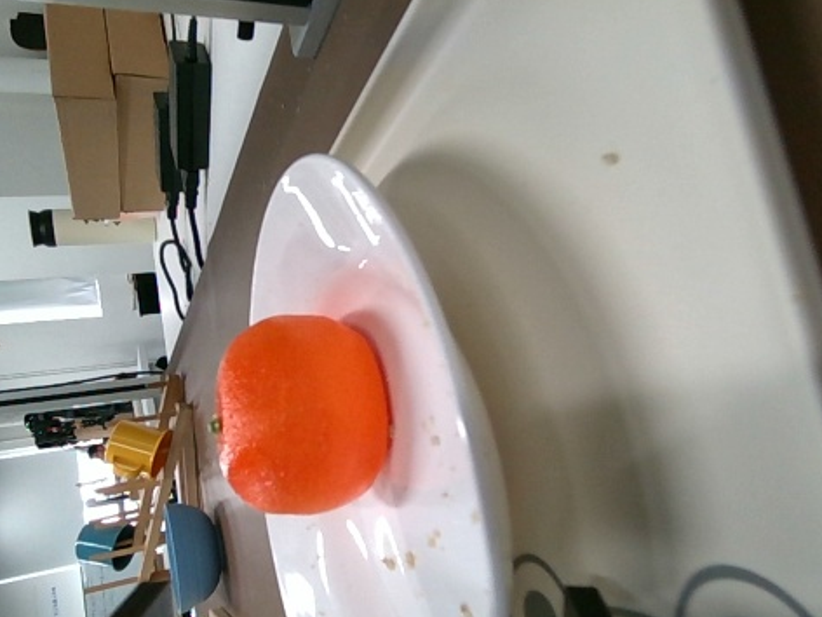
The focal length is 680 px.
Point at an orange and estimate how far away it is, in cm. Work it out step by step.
Location: (302, 401)
Edges: (301, 316), (301, 513)
Size in pixels = 513 - 316 = 197 px
True size: about 6.4 cm
Depth = focal length * true size / size in pixels = 680 * 6.4 / 197 = 22.1 cm
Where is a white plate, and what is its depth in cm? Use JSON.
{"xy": [394, 579], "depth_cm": 24.2}
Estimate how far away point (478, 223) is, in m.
0.182
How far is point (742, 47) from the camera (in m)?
0.105
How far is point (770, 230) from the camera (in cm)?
10.3
